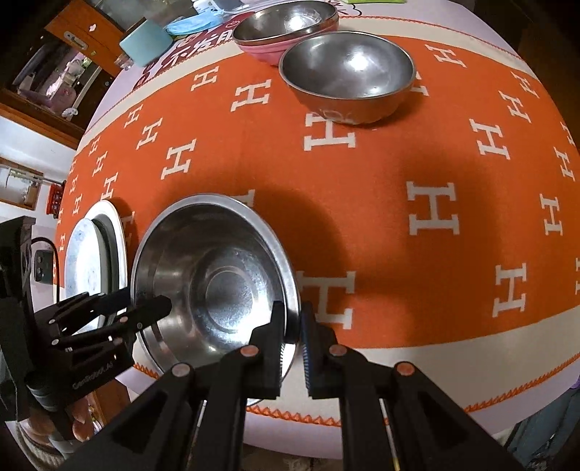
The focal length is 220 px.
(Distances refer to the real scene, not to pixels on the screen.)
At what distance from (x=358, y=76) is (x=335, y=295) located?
18.8 centimetres

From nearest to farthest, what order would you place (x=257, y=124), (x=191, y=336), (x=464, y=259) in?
(x=464, y=259), (x=191, y=336), (x=257, y=124)

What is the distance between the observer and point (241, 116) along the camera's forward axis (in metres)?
0.21

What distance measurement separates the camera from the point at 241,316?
17.6 centimetres

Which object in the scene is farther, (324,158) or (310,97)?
(324,158)

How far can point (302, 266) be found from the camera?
0.17 m

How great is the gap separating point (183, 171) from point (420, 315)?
0.27 m

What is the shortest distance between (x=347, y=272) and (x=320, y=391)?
107 millimetres

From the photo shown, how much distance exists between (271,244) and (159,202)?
0.599 feet

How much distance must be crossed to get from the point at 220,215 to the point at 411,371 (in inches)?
5.69

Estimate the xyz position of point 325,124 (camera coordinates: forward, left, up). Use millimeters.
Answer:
(182, -32, 116)

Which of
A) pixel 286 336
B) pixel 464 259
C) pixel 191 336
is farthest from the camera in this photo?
pixel 191 336

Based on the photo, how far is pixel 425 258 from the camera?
14.8cm

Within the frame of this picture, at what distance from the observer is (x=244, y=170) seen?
0.644 ft

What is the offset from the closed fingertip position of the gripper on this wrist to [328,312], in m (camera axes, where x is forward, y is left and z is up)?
(0.033, -0.027, -0.012)

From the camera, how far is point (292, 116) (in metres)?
0.19

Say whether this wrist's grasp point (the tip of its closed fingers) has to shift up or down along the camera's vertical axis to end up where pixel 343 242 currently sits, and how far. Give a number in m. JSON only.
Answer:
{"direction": "up", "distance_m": 0.041}

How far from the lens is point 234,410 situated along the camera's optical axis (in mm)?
49

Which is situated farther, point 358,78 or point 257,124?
point 257,124

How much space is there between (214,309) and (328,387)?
14.4cm

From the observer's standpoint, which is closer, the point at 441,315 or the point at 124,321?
the point at 124,321

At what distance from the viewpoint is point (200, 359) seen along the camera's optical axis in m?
0.16

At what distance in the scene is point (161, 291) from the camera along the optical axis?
17.4cm

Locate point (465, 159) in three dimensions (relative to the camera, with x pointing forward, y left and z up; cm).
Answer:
(14.4, -16.0, 8.3)

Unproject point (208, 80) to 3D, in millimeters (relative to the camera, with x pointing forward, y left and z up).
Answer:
(237, 121, 246)

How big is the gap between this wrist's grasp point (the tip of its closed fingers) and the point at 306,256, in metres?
0.05

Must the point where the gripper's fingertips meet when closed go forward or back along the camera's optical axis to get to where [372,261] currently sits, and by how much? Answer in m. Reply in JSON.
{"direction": "forward", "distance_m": 0.029}
